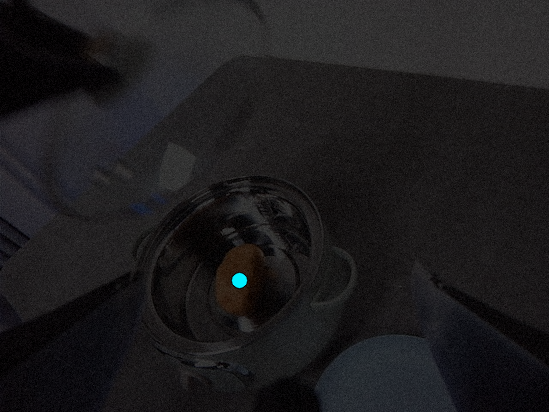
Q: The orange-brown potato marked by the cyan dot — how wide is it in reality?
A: 6.1 cm.
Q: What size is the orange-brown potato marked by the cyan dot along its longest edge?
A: 8.9 cm.
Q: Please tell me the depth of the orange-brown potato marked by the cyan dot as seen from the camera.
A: 45.9 cm.
